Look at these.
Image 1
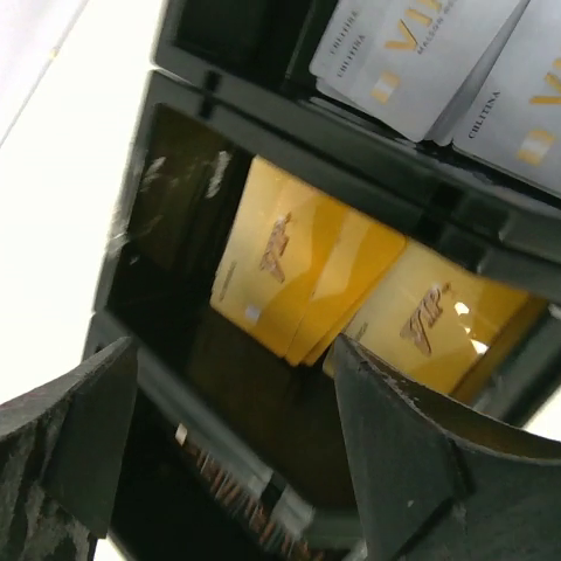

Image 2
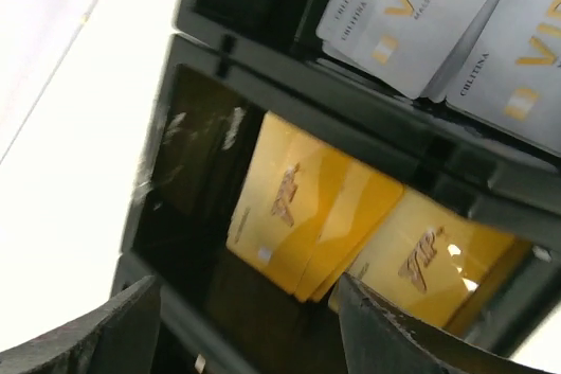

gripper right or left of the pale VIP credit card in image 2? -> Left
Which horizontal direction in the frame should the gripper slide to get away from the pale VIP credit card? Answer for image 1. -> Left
